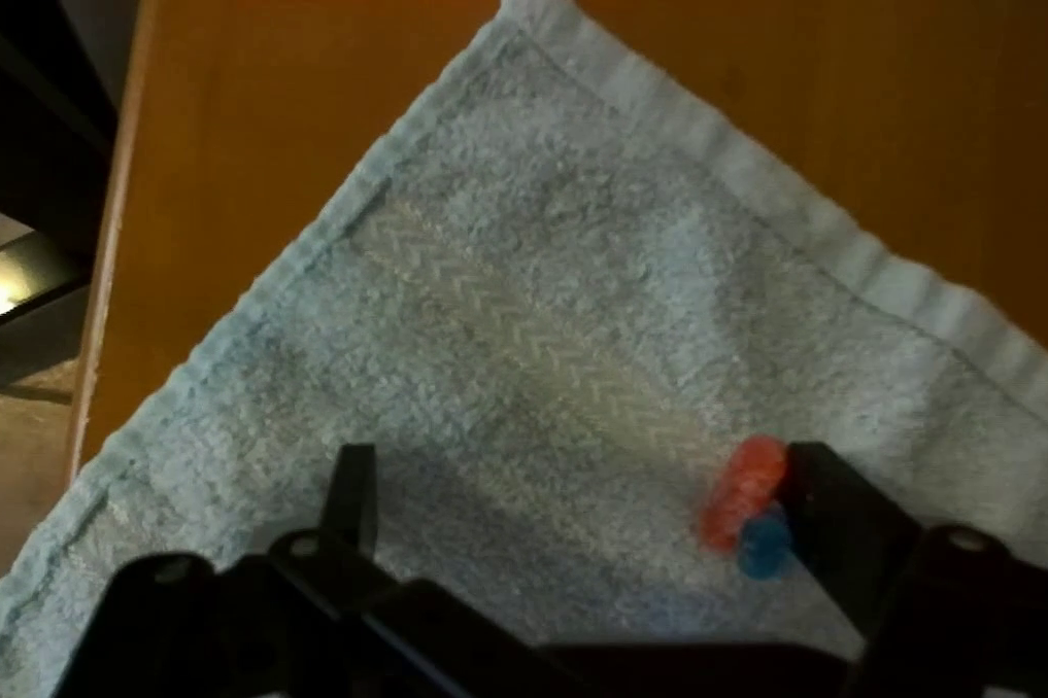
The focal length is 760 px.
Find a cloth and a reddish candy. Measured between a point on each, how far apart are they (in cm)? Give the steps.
Cloth: pixel (574, 297), depth ≈ 17.1 cm
Reddish candy: pixel (757, 464), depth ≈ 16.6 cm
Gap in the image plane ≈ 5.4 cm
Depth gap = 17.1 - 16.6 = 0.5 cm
Straight-line distance = sqrt(gap in the image plane^2 + depth gap^2) = sqrt(5.4^2 + 0.5^2) = 5.4 cm
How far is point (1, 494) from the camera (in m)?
1.04
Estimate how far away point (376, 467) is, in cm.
16.4
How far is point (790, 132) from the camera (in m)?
0.18
